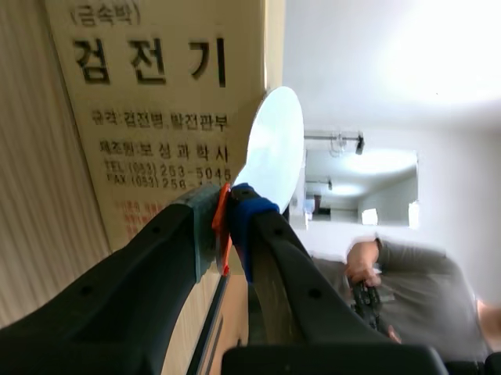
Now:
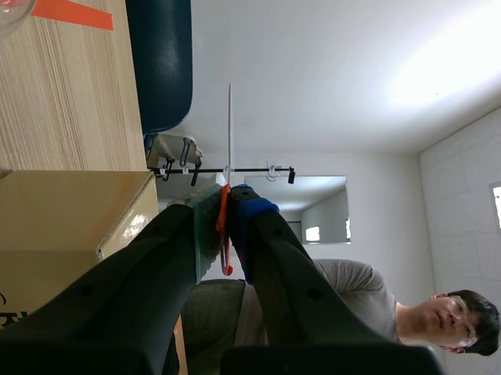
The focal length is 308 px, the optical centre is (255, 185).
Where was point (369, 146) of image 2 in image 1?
[449, 121]
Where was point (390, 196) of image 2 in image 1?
[468, 179]
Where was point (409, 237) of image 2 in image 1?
[488, 226]
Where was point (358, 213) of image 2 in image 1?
[429, 195]
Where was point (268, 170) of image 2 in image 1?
[335, 139]
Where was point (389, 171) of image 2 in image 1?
[470, 151]
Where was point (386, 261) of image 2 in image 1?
[458, 249]
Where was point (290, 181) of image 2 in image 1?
[358, 152]
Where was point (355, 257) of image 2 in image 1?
[422, 242]
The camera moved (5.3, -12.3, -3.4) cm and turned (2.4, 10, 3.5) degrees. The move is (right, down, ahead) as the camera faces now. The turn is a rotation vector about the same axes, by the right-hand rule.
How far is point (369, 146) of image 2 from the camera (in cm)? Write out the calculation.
Match in image 1: (449, 121)
Lens distortion: small
Corrected for the turn = (449, 121) rotated by (-2.4, -10, -3.5) degrees = (376, 130)
Shift in y = 130 - 146 = -16 px
Pixels from centre = 130 - 185 = -55 px
Depth = (focal length * move down - pixels from centre * move ahead) / shift = (308 * (-12.3) - (-55) * (-3.4)) / (-16) = (-3788.4 - 187) / (-16) = -3975.4 / (-16) = 248.5 cm
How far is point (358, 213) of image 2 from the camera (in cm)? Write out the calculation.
Match in image 1: (429, 195)
Lens distortion: small
Corrected for the turn = (429, 195) rotated by (-2.4, -10, -3.5) degrees = (365, 198)
Shift in y = 198 - 213 = -15 px
Pixels from centre = 198 - 185 = 13 px
Depth = (focal length * move down - pixels from centre * move ahead) / shift = (308 * (-12.3) - 13 * (-3.4)) / (-15) = (-3788.4 - (-44.2)) / (-15) = -3744.2 / (-15) = 249.6 cm
